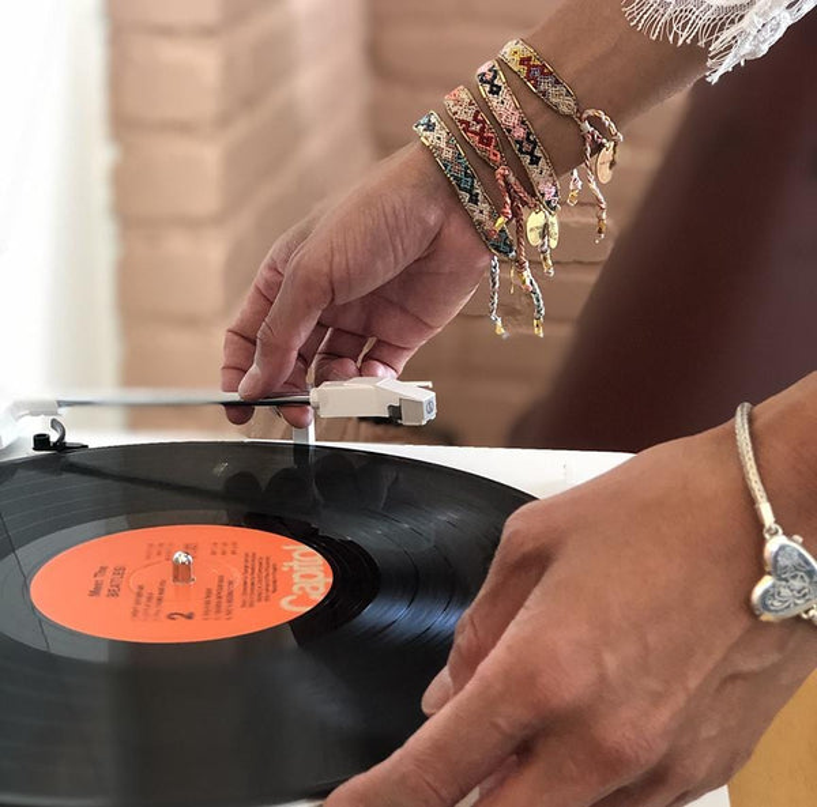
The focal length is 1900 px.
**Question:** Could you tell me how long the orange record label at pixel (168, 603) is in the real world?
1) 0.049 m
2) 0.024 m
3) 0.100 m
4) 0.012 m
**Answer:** 3

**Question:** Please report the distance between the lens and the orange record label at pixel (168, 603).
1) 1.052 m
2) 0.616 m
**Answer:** 2

